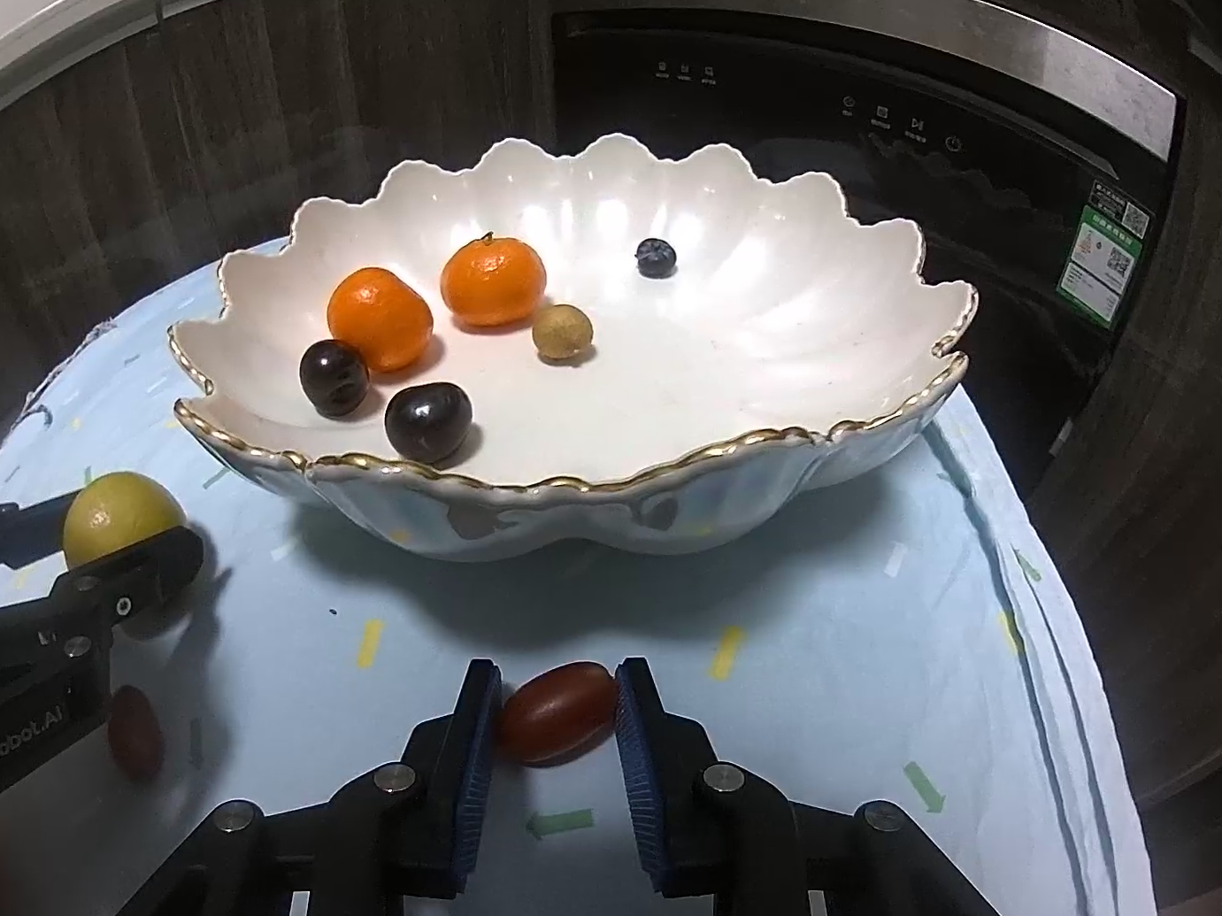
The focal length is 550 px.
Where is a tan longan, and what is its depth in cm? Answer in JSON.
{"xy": [563, 332], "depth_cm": 19.3}
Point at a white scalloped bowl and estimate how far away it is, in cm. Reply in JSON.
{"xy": [726, 467], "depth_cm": 8.1}
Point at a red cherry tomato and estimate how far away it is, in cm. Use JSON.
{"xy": [556, 712], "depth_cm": 11.2}
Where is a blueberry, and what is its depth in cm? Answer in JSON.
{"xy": [656, 257], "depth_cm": 24.5}
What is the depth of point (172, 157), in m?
0.331
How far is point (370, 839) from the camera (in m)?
0.063
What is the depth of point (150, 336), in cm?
28.5
